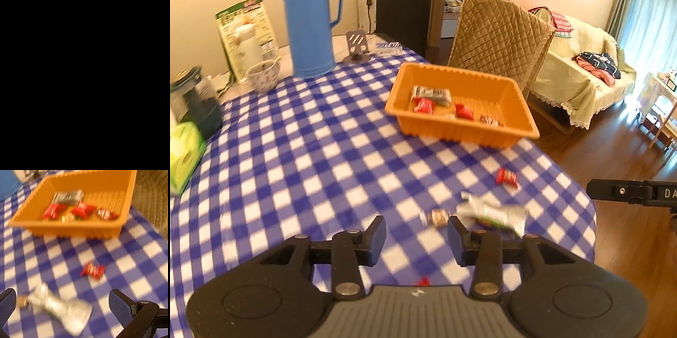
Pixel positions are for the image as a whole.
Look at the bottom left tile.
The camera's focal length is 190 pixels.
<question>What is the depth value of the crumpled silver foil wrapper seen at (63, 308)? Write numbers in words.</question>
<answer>Twelve inches</answer>
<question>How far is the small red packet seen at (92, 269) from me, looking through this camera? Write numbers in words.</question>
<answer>Thirteen inches</answer>
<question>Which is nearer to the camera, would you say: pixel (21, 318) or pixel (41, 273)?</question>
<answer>Pixel (21, 318)</answer>
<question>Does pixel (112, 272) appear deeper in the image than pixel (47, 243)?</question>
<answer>No</answer>
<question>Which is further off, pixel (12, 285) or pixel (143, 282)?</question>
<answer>Pixel (12, 285)</answer>
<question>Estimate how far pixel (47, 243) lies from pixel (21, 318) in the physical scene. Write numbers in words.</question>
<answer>Seven inches</answer>
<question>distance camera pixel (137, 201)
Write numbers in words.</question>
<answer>Thirty-seven inches</answer>
